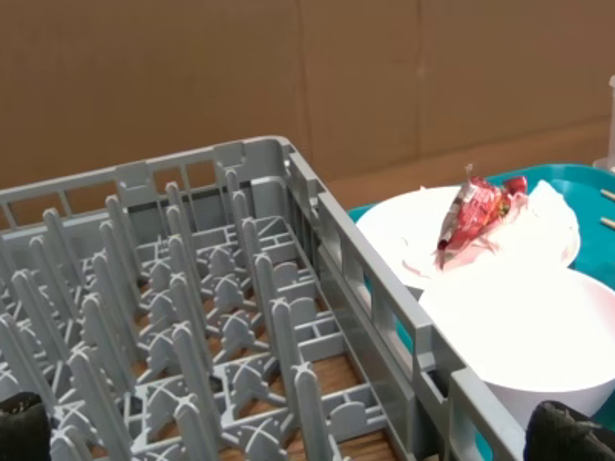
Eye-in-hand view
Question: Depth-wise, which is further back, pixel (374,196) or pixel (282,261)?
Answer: pixel (374,196)

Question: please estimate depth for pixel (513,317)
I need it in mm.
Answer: 334

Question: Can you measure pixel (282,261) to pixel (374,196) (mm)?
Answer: 213

